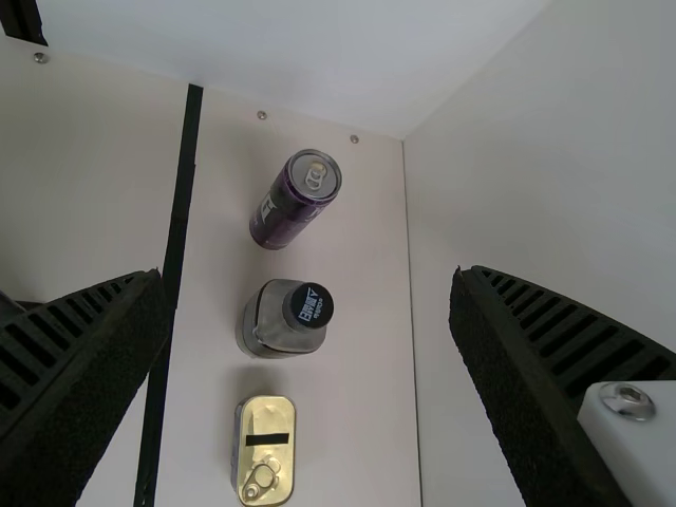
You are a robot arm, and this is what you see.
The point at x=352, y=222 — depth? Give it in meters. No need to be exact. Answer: Close to 0.57 meters.
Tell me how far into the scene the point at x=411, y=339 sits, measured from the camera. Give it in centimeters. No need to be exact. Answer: Depth: 56 centimeters.
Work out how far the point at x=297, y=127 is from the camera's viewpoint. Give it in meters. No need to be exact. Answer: I'd say 0.58 meters.
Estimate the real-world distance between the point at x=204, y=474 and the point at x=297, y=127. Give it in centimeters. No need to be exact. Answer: The distance is about 44 centimeters.
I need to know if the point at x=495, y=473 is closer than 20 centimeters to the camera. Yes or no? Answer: No
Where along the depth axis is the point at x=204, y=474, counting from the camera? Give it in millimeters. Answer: 413 millimeters, roughly.
